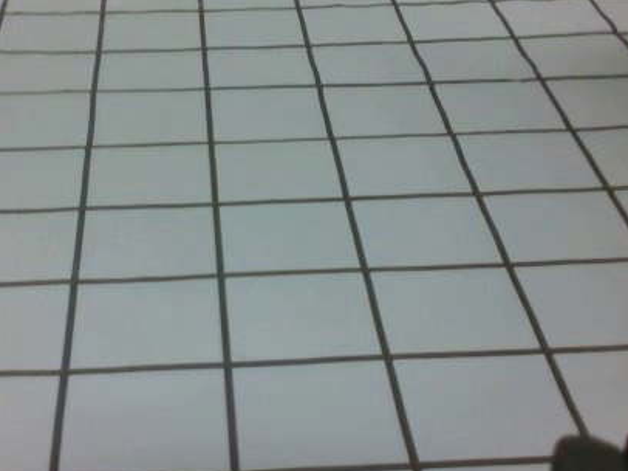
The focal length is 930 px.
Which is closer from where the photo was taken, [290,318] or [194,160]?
[290,318]

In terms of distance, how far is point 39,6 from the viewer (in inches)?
17.39

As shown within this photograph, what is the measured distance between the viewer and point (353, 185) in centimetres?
35.5

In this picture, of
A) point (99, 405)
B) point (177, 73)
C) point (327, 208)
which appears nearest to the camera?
point (99, 405)

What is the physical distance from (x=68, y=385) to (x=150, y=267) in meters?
0.056

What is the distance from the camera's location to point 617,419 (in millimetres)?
280

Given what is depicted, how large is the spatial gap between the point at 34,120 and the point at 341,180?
4.94 inches

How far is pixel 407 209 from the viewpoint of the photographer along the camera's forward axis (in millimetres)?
347

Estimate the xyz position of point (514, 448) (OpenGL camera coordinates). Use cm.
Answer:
(5.6, -6.0, -26.8)

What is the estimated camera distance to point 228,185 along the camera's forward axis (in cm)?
34.9

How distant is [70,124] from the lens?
1.212ft

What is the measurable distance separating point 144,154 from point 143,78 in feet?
0.184

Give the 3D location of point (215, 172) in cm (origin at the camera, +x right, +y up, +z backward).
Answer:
(-3.7, 2.4, -35.4)

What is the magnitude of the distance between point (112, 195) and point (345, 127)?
0.103 meters

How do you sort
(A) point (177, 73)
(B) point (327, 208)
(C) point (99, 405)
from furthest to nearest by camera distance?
1. (A) point (177, 73)
2. (B) point (327, 208)
3. (C) point (99, 405)

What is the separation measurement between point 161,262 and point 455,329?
0.324 feet

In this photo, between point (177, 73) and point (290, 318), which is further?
point (177, 73)

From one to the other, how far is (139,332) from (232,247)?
0.167 feet

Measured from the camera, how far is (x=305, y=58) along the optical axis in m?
0.425

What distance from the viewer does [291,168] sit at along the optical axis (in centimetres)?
36.1

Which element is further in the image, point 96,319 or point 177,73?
point 177,73

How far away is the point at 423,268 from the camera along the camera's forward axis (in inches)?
12.71

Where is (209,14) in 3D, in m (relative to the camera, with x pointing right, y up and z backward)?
(-0.050, 0.106, -0.449)
